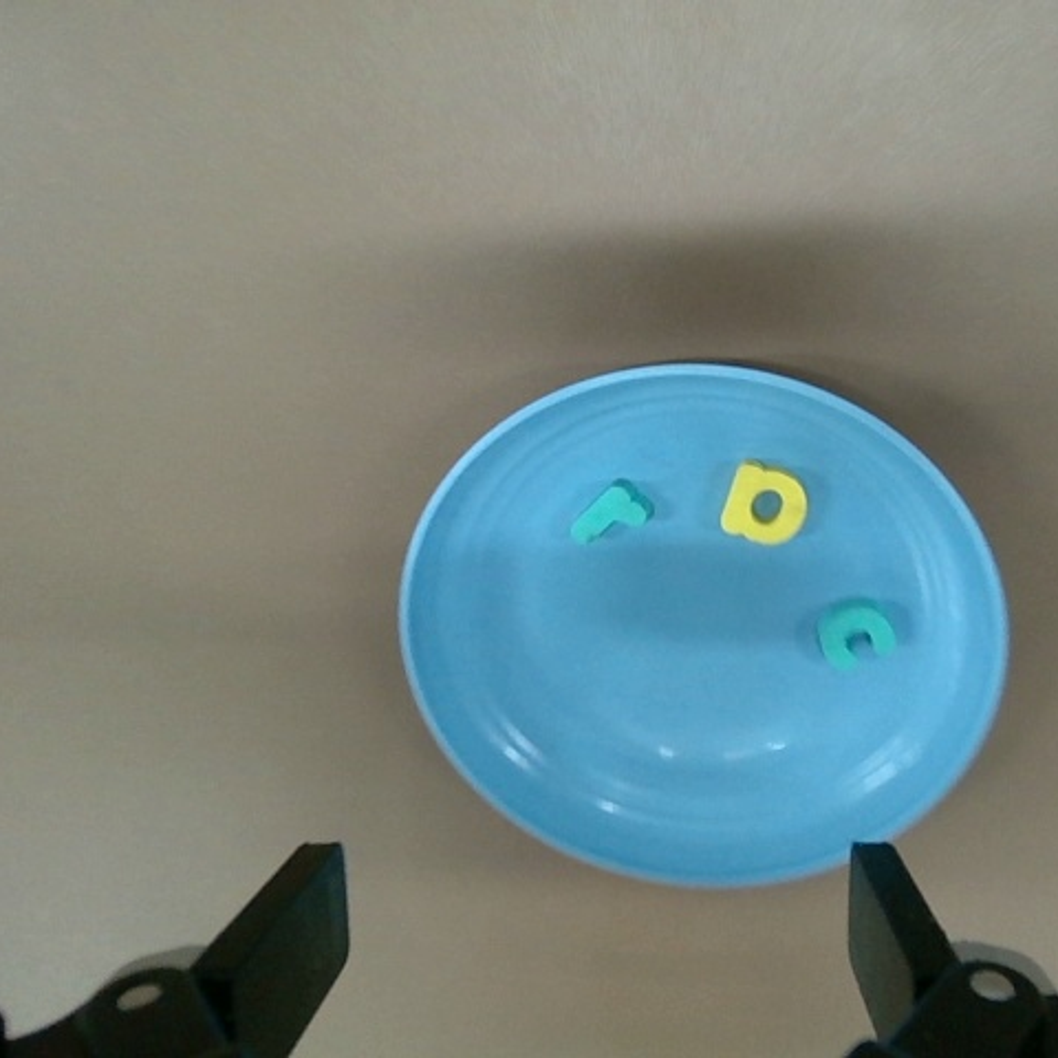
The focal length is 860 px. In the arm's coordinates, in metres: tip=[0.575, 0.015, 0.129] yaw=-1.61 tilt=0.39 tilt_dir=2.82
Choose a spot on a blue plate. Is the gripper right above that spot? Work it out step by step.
Blue plate: at (631, 688)
Going straight down, the gripper lands at: (668, 546)
Error right in the picture ≈ -0.014 m
Error up in the picture ≈ -0.056 m
Picture right, in the arm's axes = (cos(yaw), sin(yaw)) = (cos(-1.61), sin(-1.61)) = (-0.039, -0.999)
Picture up, in the arm's axes = (-sin(yaw), cos(yaw)) = (0.999, -0.039)
Move = error right × picture right + error up × picture up = -0.014 × (-0.039, -0.999) + (-0.056) × (0.999, -0.039) = (-0.055, 0.016) m
Target = tip + move = (0.575, 0.015) + (-0.055, 0.016) = (0.520, 0.031) m
Distance to move = √((-0.055)² + 0.016²) = 0.057 m
Lined up (within 0.02 m)? 0.057 ≥ 0.02, so no
